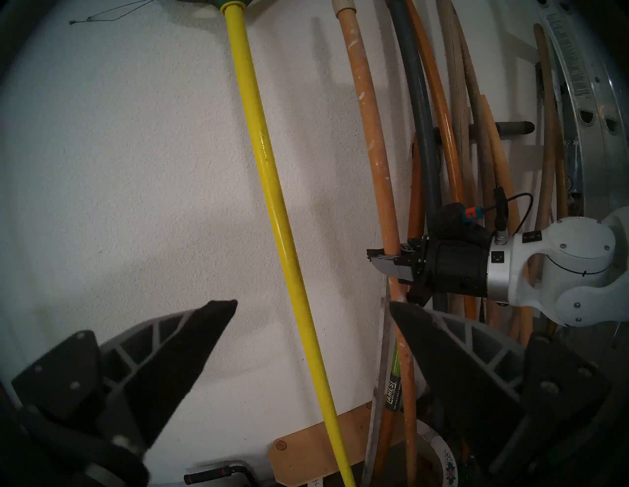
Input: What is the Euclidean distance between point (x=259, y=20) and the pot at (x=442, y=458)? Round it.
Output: 0.99 meters.
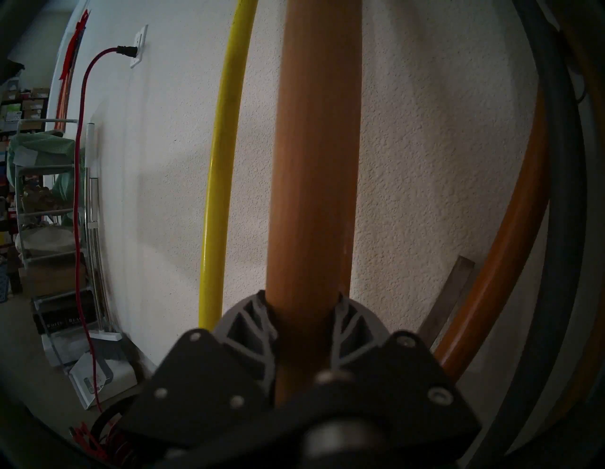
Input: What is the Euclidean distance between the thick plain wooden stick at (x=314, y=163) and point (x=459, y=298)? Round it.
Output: 0.23 meters.
